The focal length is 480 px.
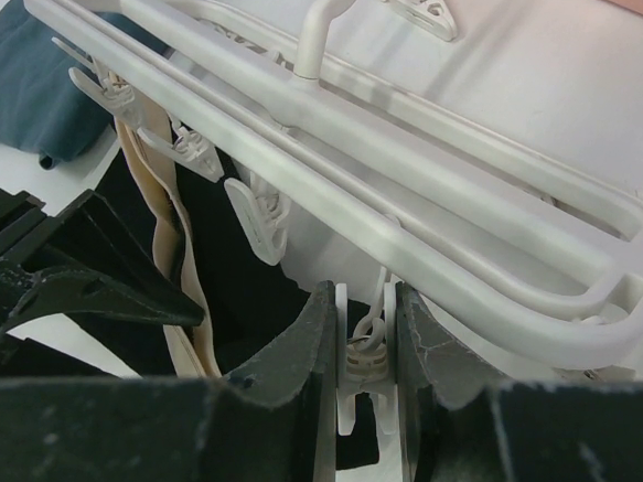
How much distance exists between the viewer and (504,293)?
0.415 feet

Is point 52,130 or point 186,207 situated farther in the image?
point 52,130

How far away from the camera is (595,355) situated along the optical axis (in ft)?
0.371

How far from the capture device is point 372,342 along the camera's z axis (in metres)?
0.135

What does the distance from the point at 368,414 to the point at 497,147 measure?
0.485 feet

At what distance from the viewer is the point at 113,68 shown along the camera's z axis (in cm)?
22.2

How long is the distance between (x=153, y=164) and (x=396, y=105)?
14.6 cm

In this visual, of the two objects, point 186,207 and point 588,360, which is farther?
point 186,207

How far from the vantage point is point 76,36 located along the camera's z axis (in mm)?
237

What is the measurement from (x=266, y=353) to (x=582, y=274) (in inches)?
4.58

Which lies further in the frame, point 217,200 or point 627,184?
point 217,200

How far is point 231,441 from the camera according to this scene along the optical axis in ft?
0.129

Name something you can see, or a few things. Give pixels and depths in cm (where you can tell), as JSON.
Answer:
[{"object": "hanger", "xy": [372, 158]}, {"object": "small white clip", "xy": [363, 361], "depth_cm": 13.2}]

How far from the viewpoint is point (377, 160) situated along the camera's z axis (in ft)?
0.666

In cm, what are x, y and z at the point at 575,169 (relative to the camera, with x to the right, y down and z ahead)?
(13.3, -3.8, 23.6)

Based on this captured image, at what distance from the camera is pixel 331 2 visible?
21.8 cm

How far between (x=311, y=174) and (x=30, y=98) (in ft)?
1.111

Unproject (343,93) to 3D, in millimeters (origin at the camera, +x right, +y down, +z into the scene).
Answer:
(14, -91, 293)
